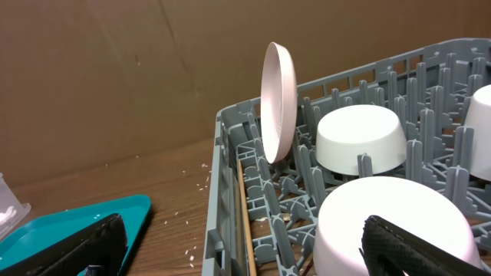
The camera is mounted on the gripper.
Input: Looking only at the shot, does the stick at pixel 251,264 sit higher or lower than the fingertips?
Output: Lower
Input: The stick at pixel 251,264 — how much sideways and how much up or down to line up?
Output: Right 0.7 centimetres, down 15.2 centimetres
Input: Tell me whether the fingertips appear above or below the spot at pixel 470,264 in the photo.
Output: Above
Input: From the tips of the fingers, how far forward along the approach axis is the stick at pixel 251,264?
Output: ~10.4 centimetres
